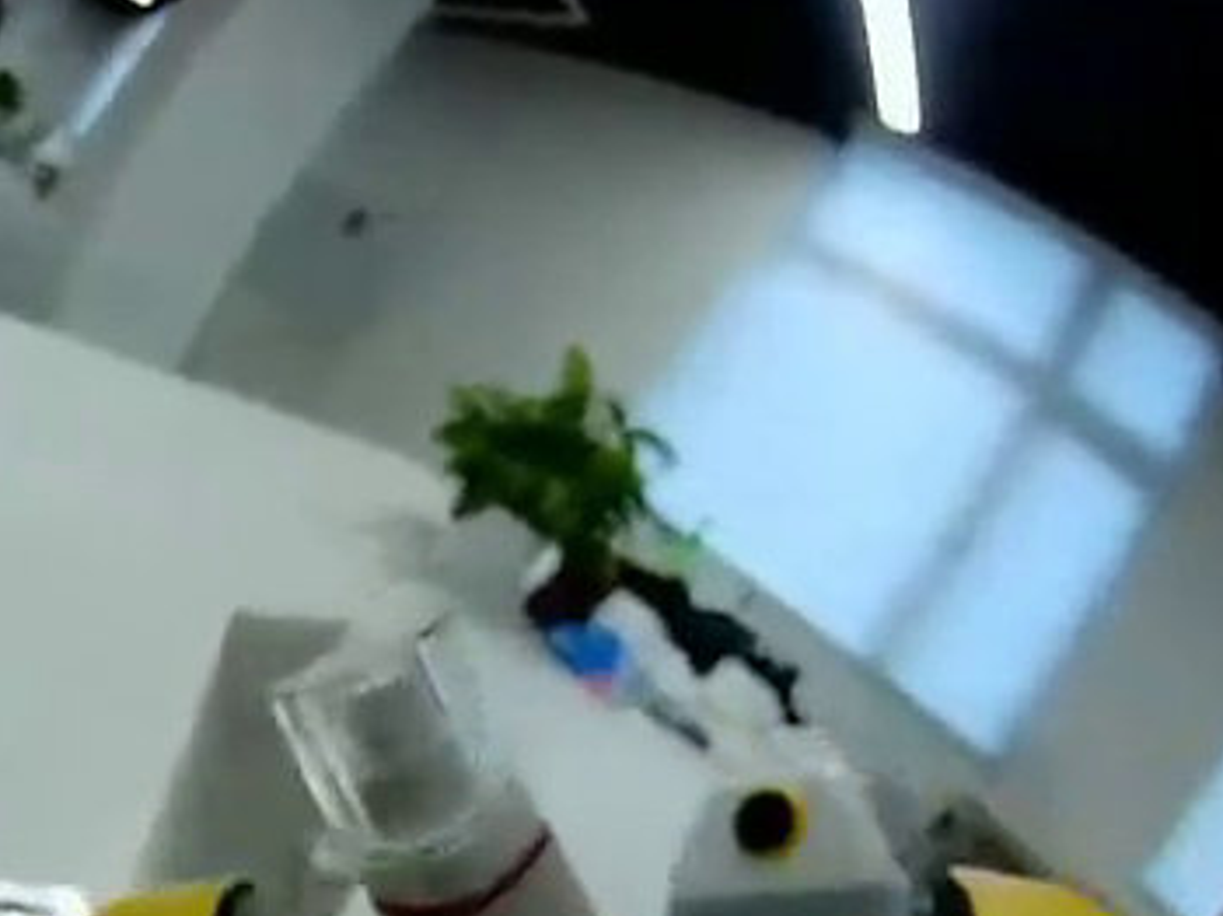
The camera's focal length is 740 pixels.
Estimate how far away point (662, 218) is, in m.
2.502
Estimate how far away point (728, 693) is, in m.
1.290
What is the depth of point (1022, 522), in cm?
200.8
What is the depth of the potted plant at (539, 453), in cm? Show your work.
True size ≈ 33.6 cm
Endpoints: (485, 384), (618, 555)
Size in the image = sqrt((618 - 485)^2 + (555 - 384)^2) = 217 px
Depth = focal length * true size / size in the image = 740 * 33.6 / 217 = 114.6 cm
